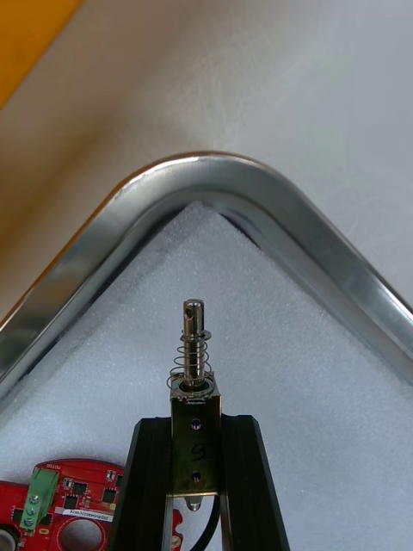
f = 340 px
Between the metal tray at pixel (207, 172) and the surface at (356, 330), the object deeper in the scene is the surface at (356, 330).
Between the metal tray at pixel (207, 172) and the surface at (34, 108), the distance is 0.071 metres.
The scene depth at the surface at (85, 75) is 0.117 metres.
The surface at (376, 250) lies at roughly 0.137 metres from the camera.
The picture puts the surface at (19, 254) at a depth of 0.131 metres.
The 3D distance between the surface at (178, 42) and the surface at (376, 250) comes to 0.108 metres.
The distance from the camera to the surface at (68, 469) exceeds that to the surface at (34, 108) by 0.030 metres.
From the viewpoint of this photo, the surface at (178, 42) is 0.116 metres away.
